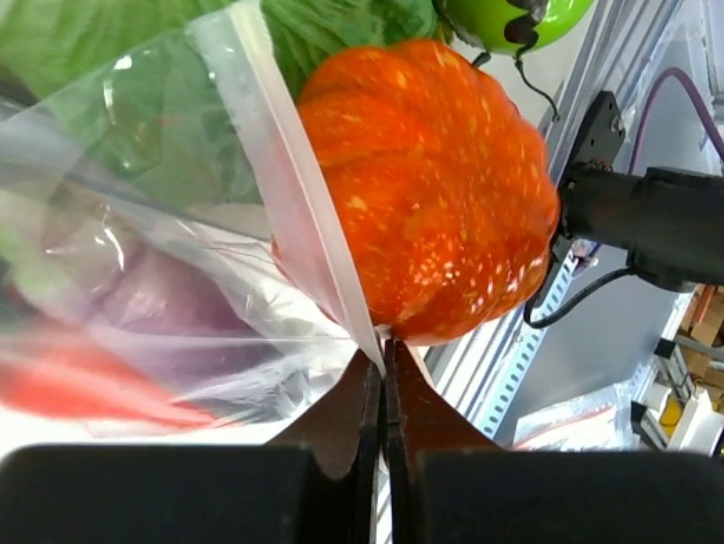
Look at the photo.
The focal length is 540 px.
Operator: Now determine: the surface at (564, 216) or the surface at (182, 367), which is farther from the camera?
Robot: surface at (564, 216)
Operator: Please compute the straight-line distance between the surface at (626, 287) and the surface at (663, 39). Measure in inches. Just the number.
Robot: 11.0
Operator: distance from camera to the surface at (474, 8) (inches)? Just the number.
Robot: 9.8
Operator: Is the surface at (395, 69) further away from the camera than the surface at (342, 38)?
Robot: no
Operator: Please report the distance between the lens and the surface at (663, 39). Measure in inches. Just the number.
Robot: 20.8
